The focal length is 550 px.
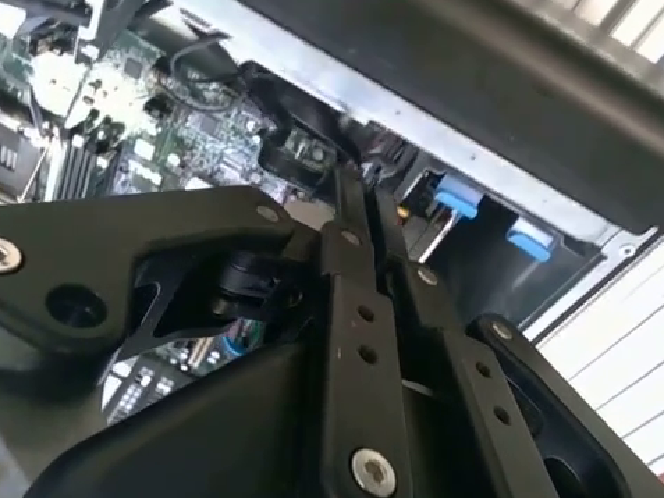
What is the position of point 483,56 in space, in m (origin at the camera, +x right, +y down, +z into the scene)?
(0.044, -0.056, 0.156)

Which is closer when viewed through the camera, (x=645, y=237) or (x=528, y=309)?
(x=645, y=237)

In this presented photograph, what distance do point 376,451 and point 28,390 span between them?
0.04 metres

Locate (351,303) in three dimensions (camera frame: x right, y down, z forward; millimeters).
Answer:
(3, 10, 97)

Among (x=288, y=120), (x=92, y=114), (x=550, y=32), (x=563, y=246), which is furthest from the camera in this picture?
(x=92, y=114)

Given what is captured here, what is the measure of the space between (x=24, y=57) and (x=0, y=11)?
4.65 inches

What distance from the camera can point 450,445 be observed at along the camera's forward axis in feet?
0.28

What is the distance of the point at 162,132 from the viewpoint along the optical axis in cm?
37.3

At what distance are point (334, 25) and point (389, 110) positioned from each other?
0.100 feet

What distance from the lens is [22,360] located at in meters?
0.07

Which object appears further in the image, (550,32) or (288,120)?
(288,120)

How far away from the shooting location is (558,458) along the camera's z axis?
0.334 ft

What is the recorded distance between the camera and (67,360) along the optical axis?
2.64 inches

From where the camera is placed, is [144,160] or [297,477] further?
[144,160]

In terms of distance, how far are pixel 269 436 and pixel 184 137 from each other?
0.33m

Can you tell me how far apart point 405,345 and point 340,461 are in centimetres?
5.0

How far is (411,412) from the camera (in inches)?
3.51

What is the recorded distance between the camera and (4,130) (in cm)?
39.8

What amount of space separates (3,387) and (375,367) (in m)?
0.05

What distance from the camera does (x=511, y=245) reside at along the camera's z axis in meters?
0.27

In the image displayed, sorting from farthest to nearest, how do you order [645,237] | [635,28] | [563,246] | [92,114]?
1. [92,114]
2. [635,28]
3. [563,246]
4. [645,237]

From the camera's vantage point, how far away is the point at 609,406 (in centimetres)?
44.7

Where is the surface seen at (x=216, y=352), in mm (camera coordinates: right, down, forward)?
(-99, 89, 479)
